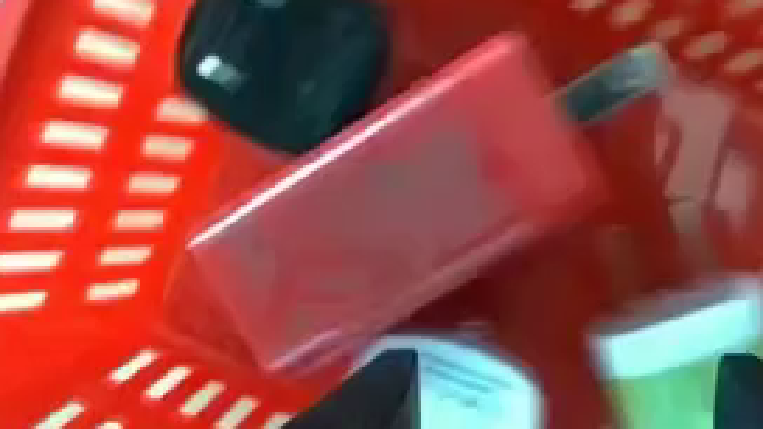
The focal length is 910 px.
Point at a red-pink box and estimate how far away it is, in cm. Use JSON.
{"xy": [394, 200], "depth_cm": 12.2}
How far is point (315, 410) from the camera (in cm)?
8.8
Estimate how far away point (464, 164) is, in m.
0.121
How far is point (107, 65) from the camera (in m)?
0.134
